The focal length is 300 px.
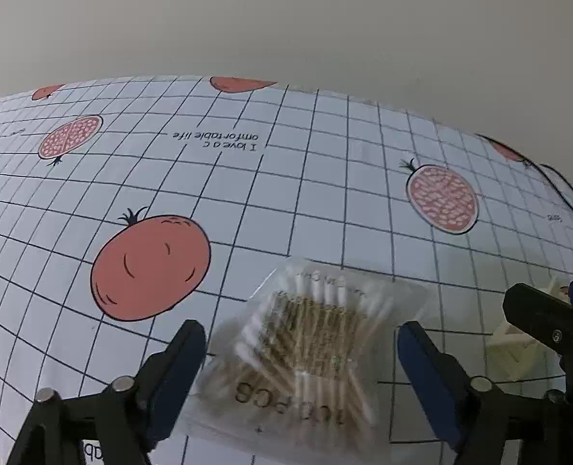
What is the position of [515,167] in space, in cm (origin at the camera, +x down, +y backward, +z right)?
(-7.2, -23.5, 23.7)

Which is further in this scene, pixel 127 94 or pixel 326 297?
pixel 127 94

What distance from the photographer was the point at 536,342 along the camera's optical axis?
10.0 centimetres

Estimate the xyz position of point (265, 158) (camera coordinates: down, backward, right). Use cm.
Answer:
(-5.1, -19.8, -1.5)

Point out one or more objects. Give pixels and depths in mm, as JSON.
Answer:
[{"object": "pomegranate-print tablecloth", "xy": [252, 214], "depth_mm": 169}, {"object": "clip", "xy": [512, 348], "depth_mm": 114}]

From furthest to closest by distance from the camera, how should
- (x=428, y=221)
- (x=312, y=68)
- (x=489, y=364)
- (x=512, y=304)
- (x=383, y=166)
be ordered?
(x=312, y=68) → (x=383, y=166) → (x=428, y=221) → (x=489, y=364) → (x=512, y=304)

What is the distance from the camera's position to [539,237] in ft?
0.598

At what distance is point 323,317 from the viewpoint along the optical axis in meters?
0.100

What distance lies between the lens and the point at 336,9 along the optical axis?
0.247m

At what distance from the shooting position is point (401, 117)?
24.9cm

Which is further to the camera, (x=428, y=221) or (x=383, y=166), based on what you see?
(x=383, y=166)

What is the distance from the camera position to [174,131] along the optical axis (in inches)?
8.32

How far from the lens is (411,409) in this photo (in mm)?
110

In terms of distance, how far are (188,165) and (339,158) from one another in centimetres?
10.5

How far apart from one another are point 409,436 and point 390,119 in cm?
24.7

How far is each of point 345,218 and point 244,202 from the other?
0.061m

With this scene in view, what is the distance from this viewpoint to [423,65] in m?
0.275

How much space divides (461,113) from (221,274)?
0.347 meters
